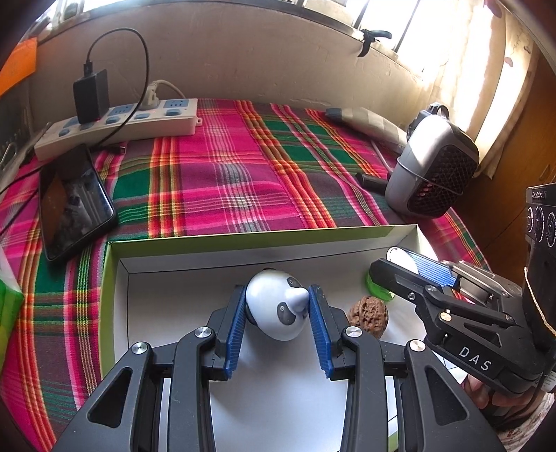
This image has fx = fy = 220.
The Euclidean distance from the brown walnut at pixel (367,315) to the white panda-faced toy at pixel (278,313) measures 59 millimeters.
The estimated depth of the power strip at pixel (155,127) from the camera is 206 millimeters.
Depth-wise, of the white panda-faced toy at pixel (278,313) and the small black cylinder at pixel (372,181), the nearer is the white panda-faced toy.
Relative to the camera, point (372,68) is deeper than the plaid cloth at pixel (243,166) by 162 millimeters.
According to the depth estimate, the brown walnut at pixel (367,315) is 117 millimeters from the camera.
